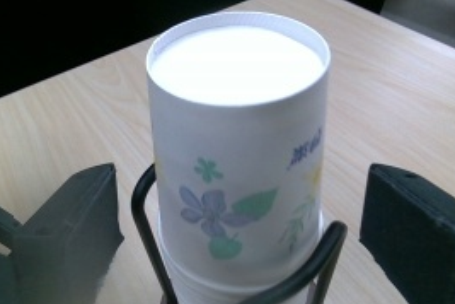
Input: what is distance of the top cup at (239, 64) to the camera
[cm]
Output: That's 11.6cm.
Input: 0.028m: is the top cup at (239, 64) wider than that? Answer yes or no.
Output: Yes
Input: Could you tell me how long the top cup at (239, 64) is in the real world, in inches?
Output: Roughly 4.0in at its longest.
